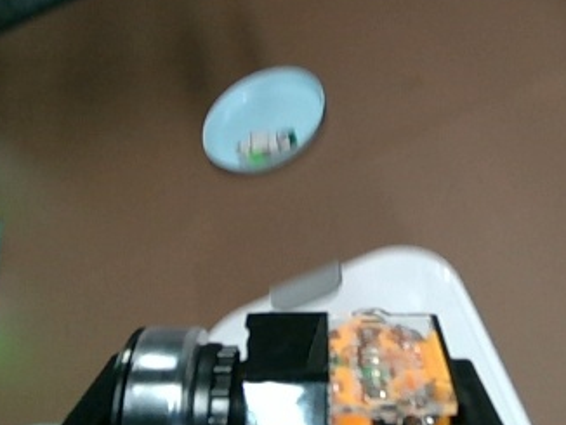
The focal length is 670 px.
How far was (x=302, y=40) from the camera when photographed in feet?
3.471

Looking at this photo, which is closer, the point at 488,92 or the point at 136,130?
the point at 488,92

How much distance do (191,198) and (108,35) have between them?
528 mm

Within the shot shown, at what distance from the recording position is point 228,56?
1106mm

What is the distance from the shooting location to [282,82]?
38.68 inches

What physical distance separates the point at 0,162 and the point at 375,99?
0.649 m

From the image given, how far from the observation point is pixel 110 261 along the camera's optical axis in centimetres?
91.6

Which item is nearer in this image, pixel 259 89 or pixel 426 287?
pixel 426 287

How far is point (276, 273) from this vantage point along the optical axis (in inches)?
31.44

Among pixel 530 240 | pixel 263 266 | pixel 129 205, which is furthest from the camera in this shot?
pixel 129 205

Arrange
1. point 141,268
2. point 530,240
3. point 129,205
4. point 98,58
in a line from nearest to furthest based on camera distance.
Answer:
point 530,240 < point 141,268 < point 129,205 < point 98,58

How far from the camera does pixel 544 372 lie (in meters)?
0.614

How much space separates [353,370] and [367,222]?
2.168 ft

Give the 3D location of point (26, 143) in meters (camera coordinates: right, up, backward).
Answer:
(-0.430, 0.120, -1.167)

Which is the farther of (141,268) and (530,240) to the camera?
(141,268)

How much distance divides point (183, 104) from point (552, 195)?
0.594 meters

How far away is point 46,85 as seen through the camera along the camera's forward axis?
1261 millimetres

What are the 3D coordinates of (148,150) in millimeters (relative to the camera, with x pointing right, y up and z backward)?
(-201, 96, -1029)

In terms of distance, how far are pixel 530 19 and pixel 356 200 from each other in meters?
0.369

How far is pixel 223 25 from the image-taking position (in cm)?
116.9

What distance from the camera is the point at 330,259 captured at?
0.781m

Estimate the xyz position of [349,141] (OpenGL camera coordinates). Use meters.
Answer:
(0.089, 0.095, -0.884)

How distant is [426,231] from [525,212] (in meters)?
0.111
